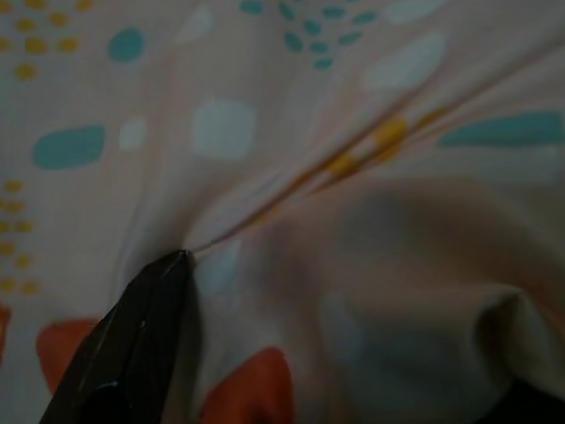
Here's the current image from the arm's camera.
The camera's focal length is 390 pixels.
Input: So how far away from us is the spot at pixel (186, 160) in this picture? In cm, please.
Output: It's roughly 9.8 cm from the lens.
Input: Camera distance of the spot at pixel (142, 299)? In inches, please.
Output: The depth is 3.2 in.
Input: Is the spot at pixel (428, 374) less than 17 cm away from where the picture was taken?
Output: Yes
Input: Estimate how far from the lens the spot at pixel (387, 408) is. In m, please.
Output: It's roughly 0.071 m from the lens.
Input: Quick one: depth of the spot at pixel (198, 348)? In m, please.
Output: About 0.091 m.
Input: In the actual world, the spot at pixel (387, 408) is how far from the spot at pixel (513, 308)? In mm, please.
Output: ~28 mm
